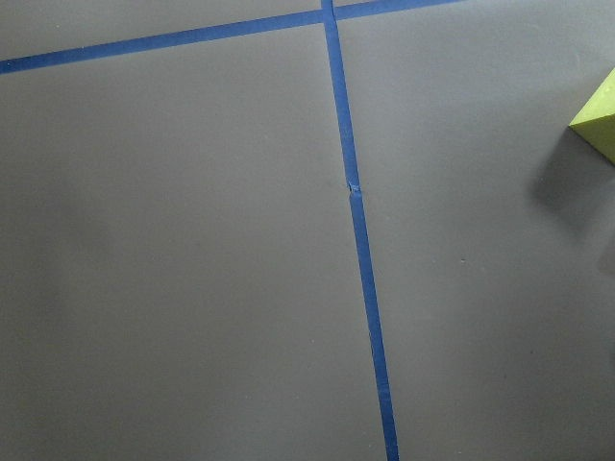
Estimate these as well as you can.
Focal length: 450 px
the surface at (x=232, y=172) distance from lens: 34.7cm
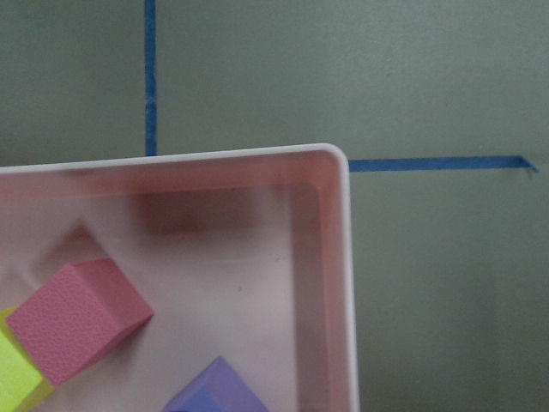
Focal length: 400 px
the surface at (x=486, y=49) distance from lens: 33.2cm
